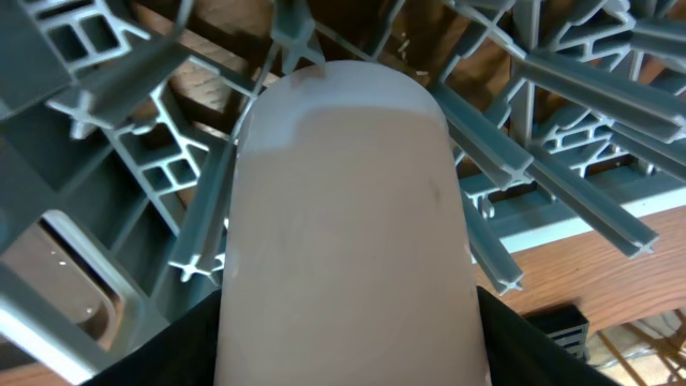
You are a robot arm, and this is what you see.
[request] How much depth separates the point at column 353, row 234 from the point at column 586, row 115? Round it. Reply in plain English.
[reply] Roughly 0.12 m.
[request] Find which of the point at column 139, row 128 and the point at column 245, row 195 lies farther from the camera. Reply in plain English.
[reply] Probably the point at column 139, row 128.
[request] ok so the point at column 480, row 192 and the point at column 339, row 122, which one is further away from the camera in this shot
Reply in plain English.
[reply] My answer is the point at column 480, row 192.
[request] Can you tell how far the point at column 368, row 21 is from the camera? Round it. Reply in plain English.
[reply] It's 0.16 m away.
